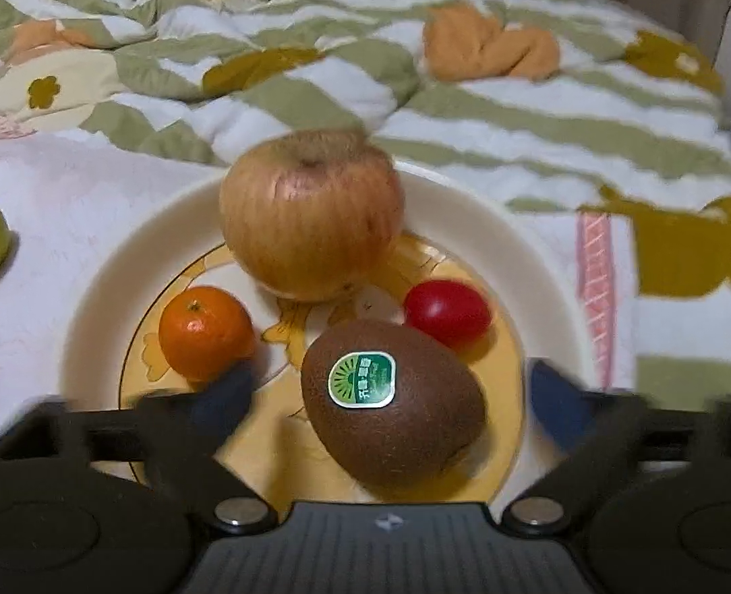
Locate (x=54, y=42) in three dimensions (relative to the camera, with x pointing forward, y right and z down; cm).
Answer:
(74.8, -61.3, -47.1)

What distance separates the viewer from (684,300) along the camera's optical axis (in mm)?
321

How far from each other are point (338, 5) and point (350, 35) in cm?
15.2

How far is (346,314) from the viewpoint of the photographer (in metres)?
0.212

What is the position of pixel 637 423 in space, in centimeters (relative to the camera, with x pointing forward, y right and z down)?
(8.0, 4.8, 2.4)

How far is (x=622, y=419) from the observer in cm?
8.2

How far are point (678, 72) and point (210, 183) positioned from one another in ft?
2.692

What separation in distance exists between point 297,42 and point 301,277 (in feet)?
2.238

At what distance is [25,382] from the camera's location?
19.7cm

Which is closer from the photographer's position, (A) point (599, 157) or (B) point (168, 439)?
(B) point (168, 439)

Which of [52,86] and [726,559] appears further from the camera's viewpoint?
[52,86]

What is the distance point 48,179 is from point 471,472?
0.305 m

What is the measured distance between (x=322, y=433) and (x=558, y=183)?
0.394 metres

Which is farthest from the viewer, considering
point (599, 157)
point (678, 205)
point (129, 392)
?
point (599, 157)

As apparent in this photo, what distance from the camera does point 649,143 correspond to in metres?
0.553

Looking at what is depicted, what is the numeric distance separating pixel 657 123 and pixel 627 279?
19.56 inches

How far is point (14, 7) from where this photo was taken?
82.2 centimetres

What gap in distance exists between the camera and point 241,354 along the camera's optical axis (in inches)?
7.16

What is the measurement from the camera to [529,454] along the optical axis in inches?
6.48

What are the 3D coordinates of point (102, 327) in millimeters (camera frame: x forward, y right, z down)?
(190, -109, 15)

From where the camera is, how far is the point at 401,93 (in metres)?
0.634

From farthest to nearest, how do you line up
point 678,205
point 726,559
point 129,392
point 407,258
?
point 678,205
point 407,258
point 129,392
point 726,559

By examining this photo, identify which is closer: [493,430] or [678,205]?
[493,430]
